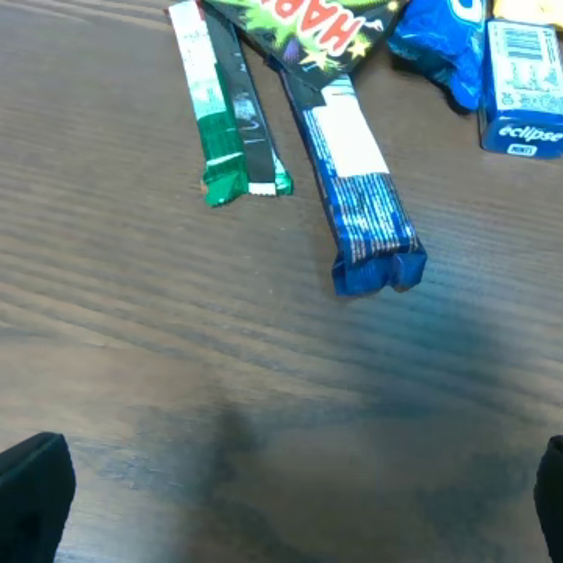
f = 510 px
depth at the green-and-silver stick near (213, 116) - 0.224 m
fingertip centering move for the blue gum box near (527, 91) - 0.107 m right, 0.048 m up
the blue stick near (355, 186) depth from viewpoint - 0.206 m
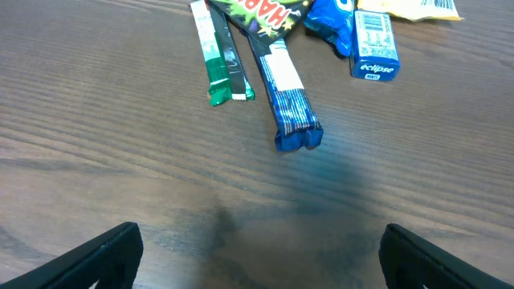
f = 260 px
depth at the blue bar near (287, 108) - 0.199 m
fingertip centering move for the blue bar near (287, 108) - 0.022 m right, 0.009 m up
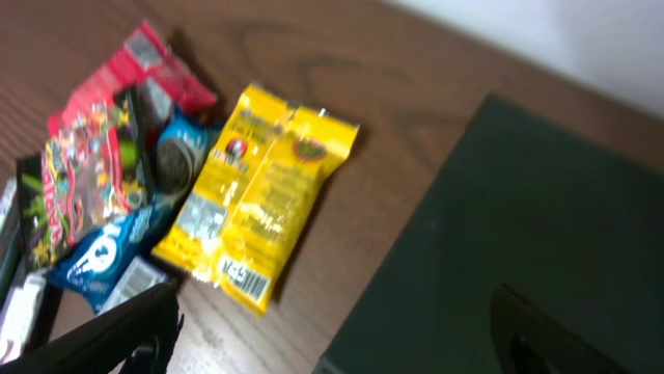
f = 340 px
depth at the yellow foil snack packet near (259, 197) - 0.268 m
